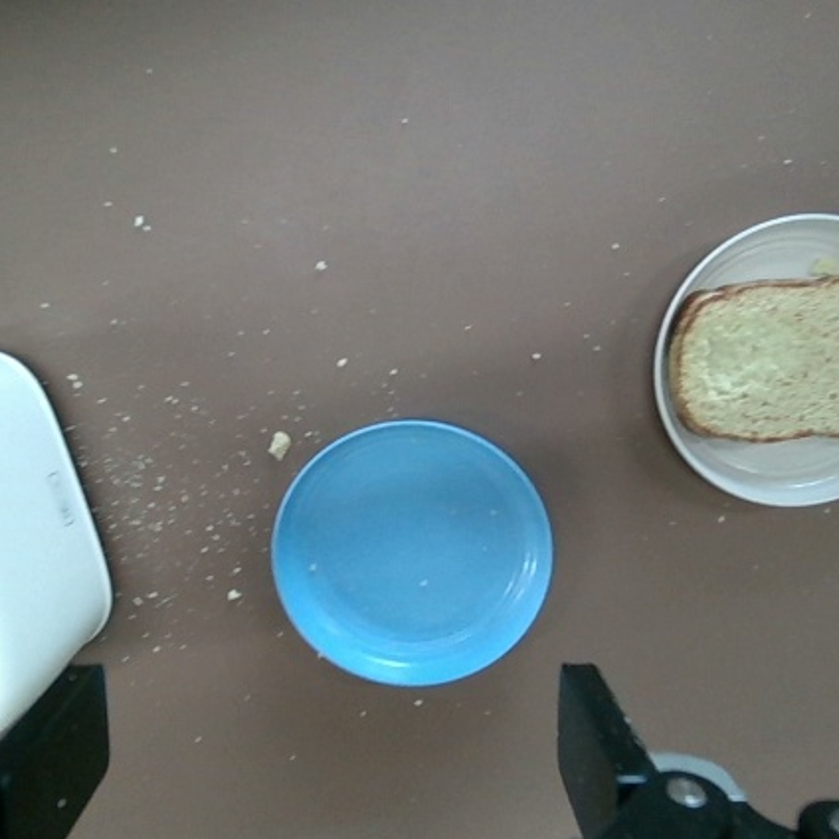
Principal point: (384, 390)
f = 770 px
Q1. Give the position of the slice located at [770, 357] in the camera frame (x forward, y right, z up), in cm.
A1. (51.3, 25.9, 2.3)

